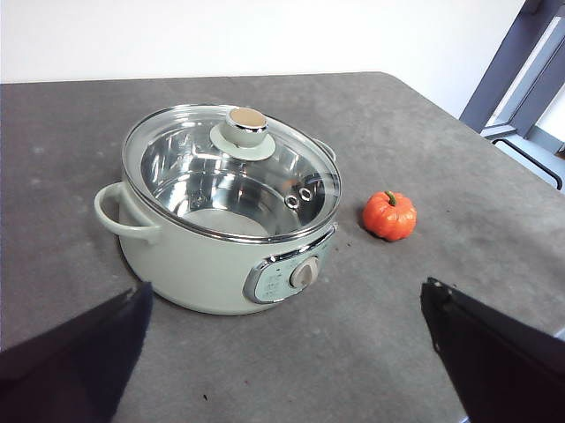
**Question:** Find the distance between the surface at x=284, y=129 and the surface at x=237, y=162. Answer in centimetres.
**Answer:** approximately 13.1 centimeters

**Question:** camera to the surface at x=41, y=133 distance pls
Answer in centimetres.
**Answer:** approximately 61.6 centimeters

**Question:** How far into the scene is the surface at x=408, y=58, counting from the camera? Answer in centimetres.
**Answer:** approximately 125.6 centimeters

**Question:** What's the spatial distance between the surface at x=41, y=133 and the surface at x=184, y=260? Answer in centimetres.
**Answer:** approximately 40.1 centimeters

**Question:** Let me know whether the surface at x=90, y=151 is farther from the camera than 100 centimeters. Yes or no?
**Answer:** no

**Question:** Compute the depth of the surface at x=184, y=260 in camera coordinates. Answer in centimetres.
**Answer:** approximately 38.1 centimeters

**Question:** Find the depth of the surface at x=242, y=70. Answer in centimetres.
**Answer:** approximately 95.5 centimeters

